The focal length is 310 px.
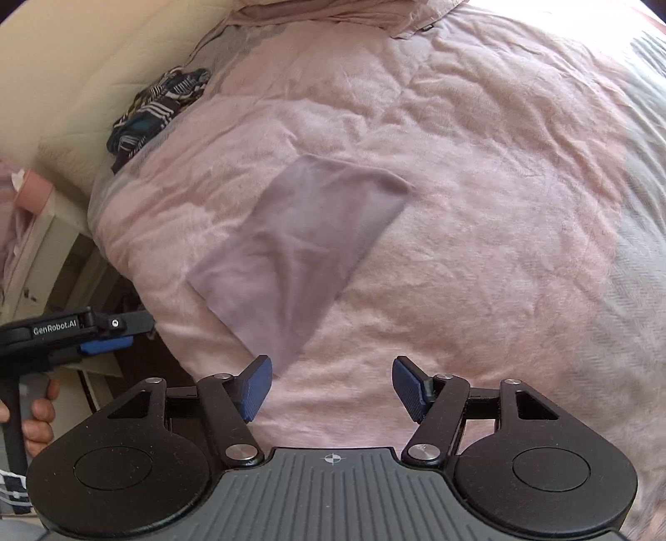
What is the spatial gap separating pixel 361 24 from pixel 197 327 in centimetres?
72.4

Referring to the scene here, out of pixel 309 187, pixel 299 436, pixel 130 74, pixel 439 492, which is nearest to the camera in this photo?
pixel 439 492

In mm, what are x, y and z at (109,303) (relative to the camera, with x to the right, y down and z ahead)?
(-1081, 68, 1212)

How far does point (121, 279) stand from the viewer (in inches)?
48.09

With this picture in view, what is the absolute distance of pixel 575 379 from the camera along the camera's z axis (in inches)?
8.32

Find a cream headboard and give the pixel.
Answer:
(83, 83)

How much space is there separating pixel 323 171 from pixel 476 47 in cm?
40.0

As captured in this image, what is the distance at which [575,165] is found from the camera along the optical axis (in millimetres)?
286

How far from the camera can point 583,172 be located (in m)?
0.279

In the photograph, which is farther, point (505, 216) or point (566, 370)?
point (505, 216)

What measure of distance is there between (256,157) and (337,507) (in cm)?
47.3

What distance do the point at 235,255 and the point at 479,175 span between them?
318 mm

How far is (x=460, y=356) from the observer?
0.263 meters

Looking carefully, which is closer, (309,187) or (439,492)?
(439,492)

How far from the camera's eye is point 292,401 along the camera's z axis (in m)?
0.293

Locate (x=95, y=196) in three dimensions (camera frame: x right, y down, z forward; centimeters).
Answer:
(-69.8, -27.1, 68.5)

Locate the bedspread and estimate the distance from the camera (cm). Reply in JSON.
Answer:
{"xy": [479, 208], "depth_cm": 30.3}

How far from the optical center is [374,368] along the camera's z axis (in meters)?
0.285

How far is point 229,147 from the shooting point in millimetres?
476
